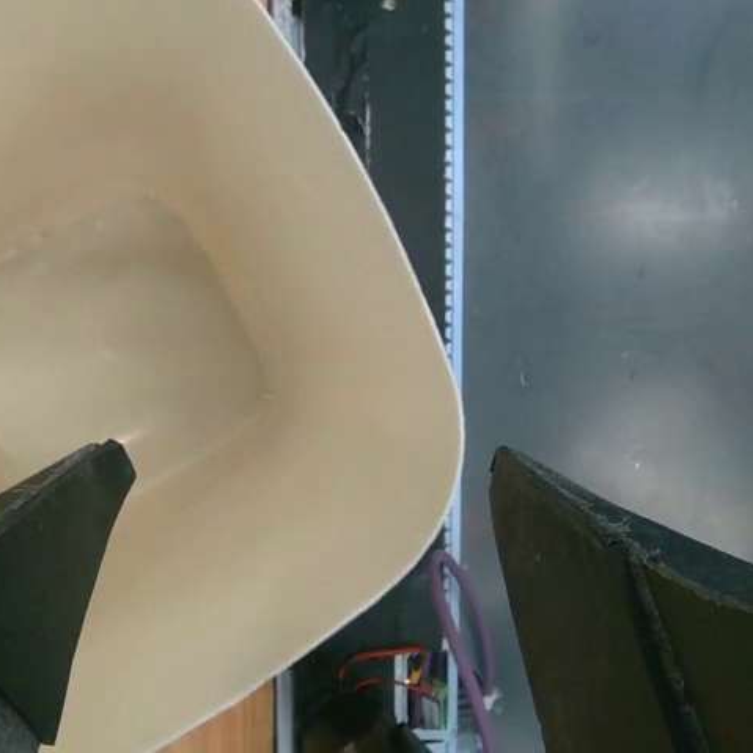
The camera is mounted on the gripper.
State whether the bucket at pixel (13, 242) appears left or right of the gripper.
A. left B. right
A.
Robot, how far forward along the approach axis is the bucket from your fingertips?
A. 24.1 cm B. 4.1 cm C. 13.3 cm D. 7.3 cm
A.
